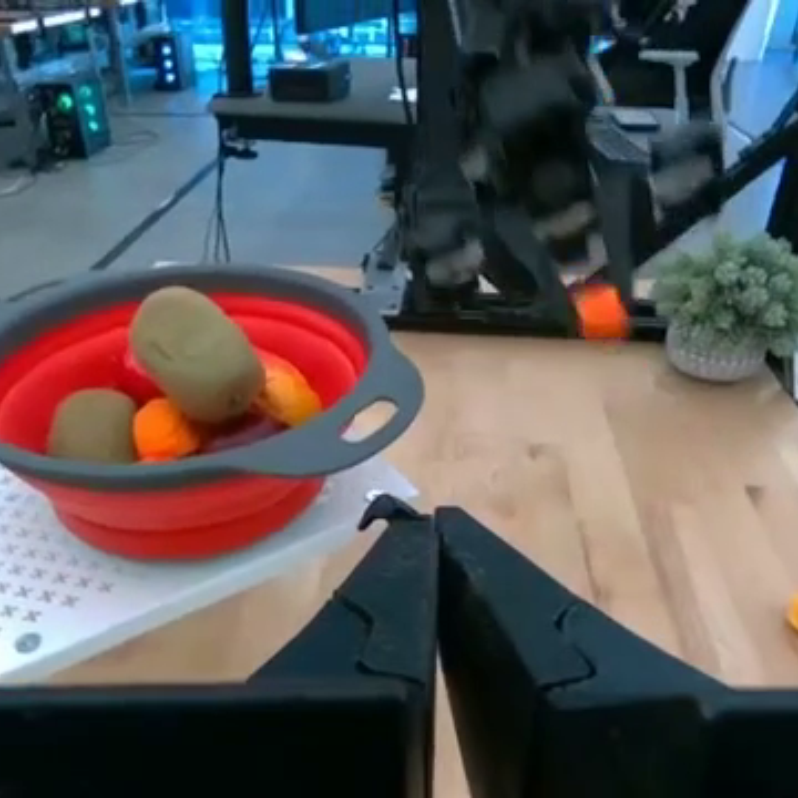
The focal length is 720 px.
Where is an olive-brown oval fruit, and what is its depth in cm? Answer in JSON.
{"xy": [193, 351], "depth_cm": 31.2}
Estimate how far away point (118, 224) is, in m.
3.586
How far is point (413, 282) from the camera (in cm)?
82.7
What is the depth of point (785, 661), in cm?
43.8
